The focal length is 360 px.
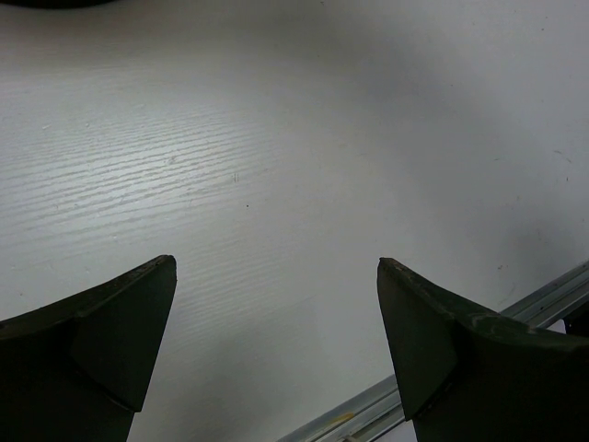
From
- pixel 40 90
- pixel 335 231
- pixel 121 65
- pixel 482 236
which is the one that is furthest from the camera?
pixel 482 236

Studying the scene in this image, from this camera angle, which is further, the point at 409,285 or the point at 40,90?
the point at 40,90

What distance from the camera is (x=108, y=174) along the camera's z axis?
0.798ft

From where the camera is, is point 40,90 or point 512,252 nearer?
point 40,90

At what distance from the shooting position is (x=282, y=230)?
0.950ft

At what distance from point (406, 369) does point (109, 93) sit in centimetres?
25.1

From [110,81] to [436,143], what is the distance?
0.299 m

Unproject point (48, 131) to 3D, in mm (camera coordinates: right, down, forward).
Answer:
(-155, -60, 232)

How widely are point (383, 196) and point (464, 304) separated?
0.812ft

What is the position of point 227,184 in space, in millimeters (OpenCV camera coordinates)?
(-45, -30, 276)

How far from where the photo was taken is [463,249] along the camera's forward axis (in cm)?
36.6

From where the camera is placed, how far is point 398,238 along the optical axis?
335 mm

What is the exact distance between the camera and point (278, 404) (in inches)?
10.79

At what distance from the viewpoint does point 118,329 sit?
10.2cm

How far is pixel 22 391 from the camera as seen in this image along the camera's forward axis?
67mm

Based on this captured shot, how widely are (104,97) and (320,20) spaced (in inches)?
7.86

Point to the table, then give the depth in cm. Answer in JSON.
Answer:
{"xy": [276, 137], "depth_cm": 29.5}

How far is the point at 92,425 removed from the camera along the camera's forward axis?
3.54 inches
